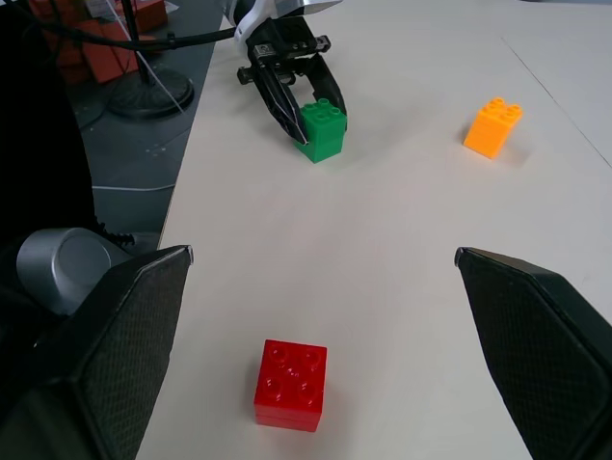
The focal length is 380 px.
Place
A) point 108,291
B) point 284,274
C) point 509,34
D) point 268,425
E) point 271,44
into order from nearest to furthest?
1. point 108,291
2. point 268,425
3. point 284,274
4. point 271,44
5. point 509,34

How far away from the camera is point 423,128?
371mm

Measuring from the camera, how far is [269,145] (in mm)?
346

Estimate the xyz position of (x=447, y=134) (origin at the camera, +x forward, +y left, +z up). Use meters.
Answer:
(0.367, -0.136, 0.092)

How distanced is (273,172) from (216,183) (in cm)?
4.8

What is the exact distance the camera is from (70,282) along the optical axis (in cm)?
36.2

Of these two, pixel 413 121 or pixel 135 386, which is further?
pixel 413 121

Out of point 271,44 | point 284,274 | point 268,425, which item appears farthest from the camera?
point 271,44

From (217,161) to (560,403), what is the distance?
11.97 inches

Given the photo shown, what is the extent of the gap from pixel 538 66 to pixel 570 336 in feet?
1.76

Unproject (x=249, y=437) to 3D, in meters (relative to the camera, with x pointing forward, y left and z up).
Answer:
(0.187, 0.028, -0.103)

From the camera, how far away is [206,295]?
239 millimetres

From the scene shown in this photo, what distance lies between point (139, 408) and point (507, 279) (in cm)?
7.6

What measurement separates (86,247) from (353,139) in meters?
0.29

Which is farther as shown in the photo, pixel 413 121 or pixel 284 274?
pixel 413 121

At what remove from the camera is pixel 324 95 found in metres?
0.34

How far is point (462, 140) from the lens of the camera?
362mm

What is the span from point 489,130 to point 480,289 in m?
0.29

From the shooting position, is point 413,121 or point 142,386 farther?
point 413,121

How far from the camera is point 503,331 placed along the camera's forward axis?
0.08 meters

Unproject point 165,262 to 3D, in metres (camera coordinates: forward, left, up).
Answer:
(0.082, 0.030, -0.007)

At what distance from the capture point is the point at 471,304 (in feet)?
0.32

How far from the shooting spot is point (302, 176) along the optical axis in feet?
1.04
